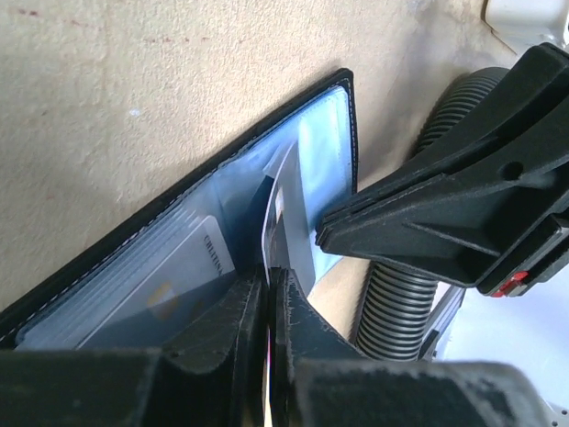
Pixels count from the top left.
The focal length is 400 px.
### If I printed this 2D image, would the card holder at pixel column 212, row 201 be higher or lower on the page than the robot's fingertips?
higher

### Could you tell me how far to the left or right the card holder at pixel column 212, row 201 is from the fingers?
1.9 centimetres to the left

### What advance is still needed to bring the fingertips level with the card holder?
0.8 centimetres

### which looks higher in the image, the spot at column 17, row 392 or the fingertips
the fingertips

